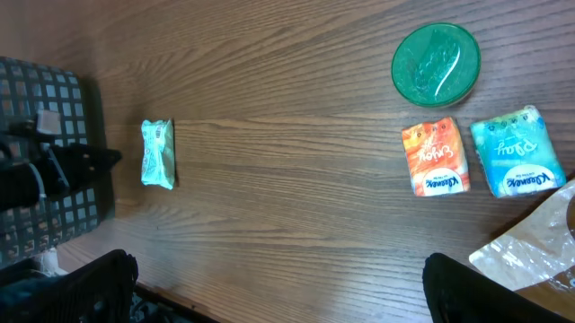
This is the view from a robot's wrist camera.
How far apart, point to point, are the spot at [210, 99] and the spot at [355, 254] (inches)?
12.7 inches
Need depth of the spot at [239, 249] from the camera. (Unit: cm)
48.4 centimetres
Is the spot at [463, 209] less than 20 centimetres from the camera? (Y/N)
N
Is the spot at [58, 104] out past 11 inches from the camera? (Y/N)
Y
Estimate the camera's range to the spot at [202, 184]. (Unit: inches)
20.1 inches
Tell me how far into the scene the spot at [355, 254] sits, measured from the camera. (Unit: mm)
378 millimetres
